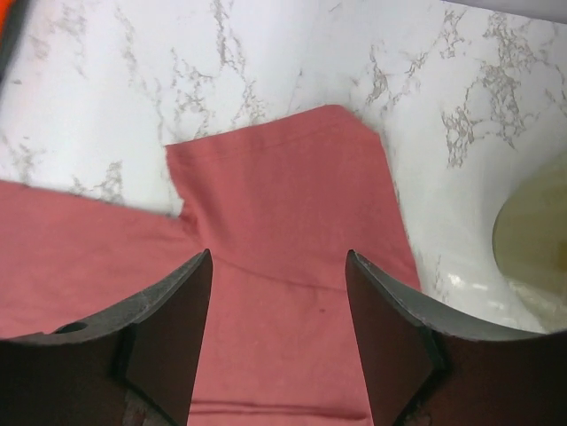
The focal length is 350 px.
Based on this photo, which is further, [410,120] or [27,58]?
[27,58]

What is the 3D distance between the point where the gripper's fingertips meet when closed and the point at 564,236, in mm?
157

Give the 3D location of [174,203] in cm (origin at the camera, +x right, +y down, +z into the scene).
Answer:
(-10.3, -1.0, 33.2)

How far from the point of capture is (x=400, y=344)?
0.084m

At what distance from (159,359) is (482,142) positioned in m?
0.301

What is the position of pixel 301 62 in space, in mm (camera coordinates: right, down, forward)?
(18, -139, 319)

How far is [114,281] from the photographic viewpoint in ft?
1.100

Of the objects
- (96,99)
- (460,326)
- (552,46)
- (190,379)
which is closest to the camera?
(460,326)

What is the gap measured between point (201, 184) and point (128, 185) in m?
0.078

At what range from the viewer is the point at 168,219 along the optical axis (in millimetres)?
328

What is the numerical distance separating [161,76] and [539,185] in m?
0.338

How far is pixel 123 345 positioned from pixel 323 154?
0.859ft

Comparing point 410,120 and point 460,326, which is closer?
point 460,326

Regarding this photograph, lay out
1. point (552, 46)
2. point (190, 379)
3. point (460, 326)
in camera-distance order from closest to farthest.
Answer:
point (460, 326), point (190, 379), point (552, 46)

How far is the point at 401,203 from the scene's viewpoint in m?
0.299

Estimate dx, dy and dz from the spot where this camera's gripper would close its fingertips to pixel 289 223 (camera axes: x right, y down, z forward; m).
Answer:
(0.009, -0.012, 0.163)

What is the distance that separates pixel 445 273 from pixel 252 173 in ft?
0.619

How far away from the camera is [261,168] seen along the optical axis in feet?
1.041

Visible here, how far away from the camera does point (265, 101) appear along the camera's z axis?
0.322 metres

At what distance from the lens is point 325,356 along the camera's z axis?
11.87 inches

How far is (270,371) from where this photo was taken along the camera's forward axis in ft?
1.012

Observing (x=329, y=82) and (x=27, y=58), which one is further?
(x=27, y=58)

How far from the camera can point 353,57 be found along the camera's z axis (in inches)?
12.24

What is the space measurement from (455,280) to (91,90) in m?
0.391

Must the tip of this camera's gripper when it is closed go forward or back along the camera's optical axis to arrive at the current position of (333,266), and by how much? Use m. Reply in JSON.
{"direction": "forward", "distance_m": 0.154}

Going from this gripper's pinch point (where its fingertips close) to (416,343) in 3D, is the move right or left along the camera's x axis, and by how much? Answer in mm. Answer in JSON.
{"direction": "right", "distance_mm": 31}

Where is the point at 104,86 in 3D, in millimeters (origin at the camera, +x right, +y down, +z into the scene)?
(-181, -129, 350)
